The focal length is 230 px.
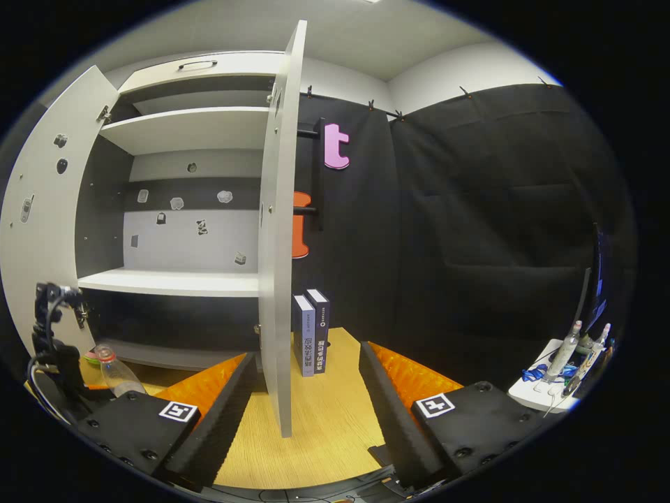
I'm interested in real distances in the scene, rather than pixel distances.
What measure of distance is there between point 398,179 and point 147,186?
1.127 meters

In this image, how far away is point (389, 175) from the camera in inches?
41.27

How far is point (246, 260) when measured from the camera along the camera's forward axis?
2.248ft

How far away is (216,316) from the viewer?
68.4 cm

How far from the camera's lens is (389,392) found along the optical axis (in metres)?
0.082

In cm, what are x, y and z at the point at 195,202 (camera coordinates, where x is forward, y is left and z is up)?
(59.6, 43.8, 18.2)

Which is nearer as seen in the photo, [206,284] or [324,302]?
[206,284]

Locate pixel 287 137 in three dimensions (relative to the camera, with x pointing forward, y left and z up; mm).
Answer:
(166, 37, 111)

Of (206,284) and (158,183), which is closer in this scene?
(206,284)

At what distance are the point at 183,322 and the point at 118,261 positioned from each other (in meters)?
0.331

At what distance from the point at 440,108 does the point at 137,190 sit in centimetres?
137.0

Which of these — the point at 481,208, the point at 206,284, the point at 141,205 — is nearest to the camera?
the point at 206,284

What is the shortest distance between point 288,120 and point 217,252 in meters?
0.602

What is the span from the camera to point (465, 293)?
2.853 feet

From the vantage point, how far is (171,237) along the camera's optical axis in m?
0.573

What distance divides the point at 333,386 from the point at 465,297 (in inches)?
27.78

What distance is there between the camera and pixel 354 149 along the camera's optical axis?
0.971 m

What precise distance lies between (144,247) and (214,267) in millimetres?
269

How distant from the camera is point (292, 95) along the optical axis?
0.164 metres

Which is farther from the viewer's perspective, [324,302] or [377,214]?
[377,214]

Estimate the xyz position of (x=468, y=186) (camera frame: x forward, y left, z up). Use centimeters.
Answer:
(81.8, -59.7, 31.8)

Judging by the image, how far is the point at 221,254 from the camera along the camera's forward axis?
2.131 ft

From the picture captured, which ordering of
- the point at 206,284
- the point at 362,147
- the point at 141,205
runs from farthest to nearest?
1. the point at 362,147
2. the point at 141,205
3. the point at 206,284
